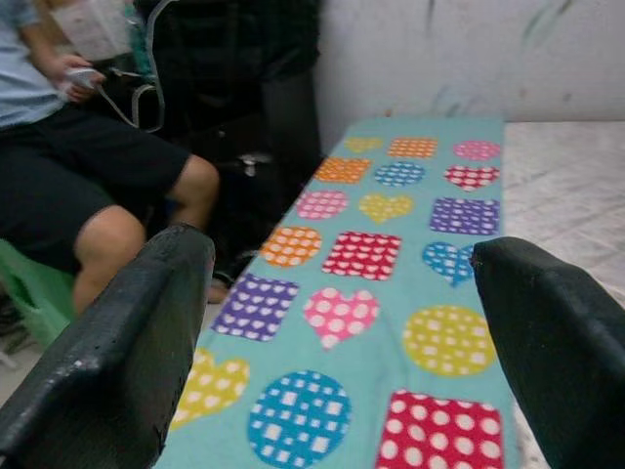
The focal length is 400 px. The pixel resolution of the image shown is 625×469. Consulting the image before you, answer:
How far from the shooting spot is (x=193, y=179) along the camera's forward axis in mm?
1035

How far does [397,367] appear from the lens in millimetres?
562

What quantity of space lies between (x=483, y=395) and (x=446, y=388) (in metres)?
0.046

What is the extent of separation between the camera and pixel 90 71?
94.0cm

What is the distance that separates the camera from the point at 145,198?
101.7cm

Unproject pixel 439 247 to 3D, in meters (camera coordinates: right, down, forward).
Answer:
(0.243, 0.034, 0.768)

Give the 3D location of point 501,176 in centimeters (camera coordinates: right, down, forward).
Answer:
(45.2, -13.0, 95.4)

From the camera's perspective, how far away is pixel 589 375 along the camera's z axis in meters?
0.061

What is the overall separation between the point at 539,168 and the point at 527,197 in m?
0.150

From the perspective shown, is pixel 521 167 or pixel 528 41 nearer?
pixel 521 167

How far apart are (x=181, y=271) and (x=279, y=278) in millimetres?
689

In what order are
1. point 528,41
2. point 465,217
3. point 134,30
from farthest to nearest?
point 134,30, point 528,41, point 465,217

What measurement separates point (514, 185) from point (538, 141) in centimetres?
26.3

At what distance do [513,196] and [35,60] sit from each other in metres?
1.159

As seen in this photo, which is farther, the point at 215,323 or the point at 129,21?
the point at 129,21

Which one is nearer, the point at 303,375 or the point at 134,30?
the point at 303,375

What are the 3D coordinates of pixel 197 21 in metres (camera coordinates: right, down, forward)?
(-0.306, -0.545, 1.030)

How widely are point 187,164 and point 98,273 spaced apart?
37.0cm

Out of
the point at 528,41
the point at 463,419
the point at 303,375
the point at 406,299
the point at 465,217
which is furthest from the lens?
the point at 528,41

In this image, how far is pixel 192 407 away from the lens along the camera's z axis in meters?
0.555

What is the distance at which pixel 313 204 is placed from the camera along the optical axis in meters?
0.959

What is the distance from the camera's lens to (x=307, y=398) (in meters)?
0.544

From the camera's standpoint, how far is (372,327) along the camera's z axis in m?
0.629
